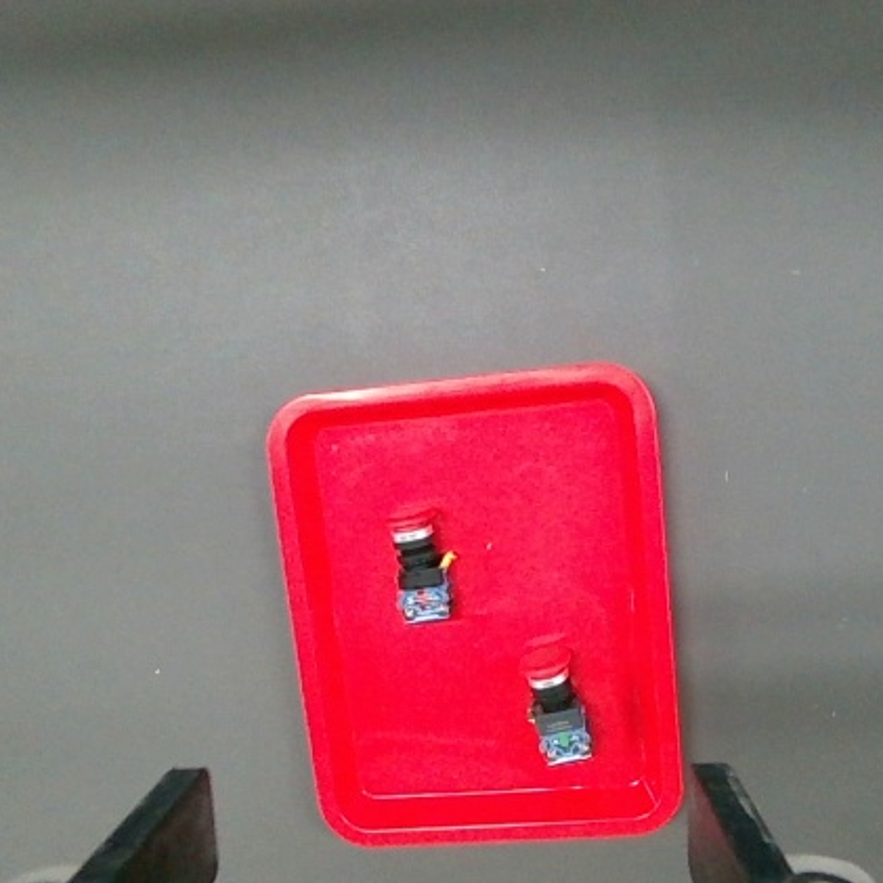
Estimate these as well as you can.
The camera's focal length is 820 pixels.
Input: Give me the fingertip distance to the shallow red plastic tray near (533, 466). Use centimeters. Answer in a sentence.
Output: The straight-line distance between the gripper tips and the shallow red plastic tray near (533, 466) is 41.7 cm.
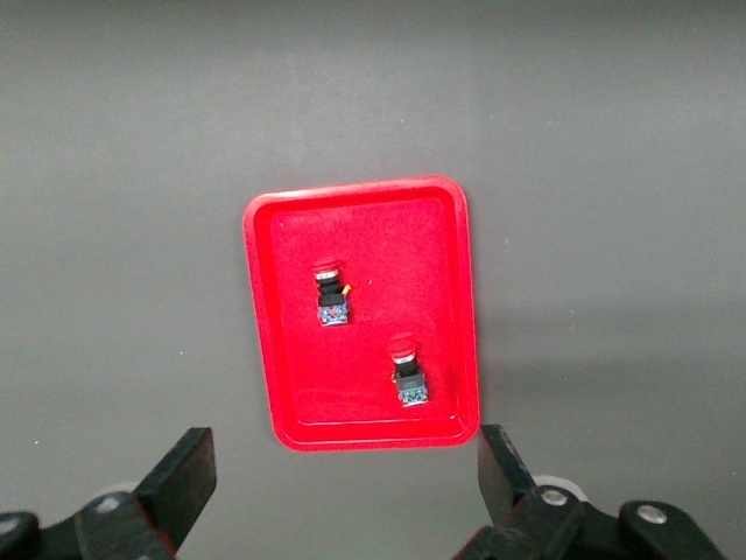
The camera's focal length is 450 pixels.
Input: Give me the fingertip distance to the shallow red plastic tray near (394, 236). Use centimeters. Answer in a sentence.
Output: The straight-line distance between the gripper tips and the shallow red plastic tray near (394, 236) is 40.5 cm.
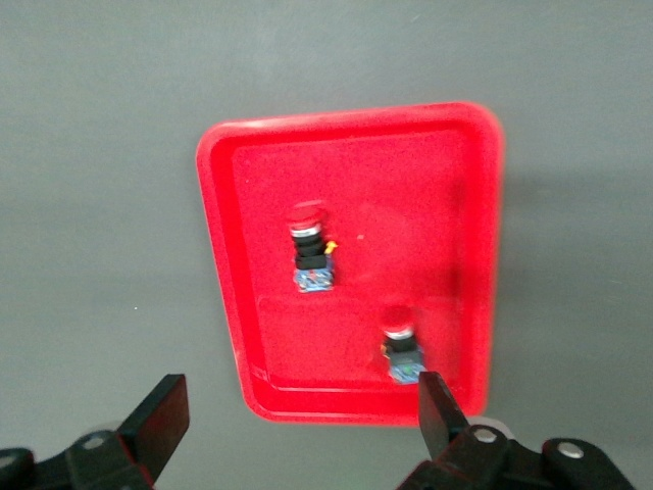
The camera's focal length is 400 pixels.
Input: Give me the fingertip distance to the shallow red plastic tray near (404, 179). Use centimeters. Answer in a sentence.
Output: The straight-line distance between the gripper tips and the shallow red plastic tray near (404, 179) is 24.8 cm.
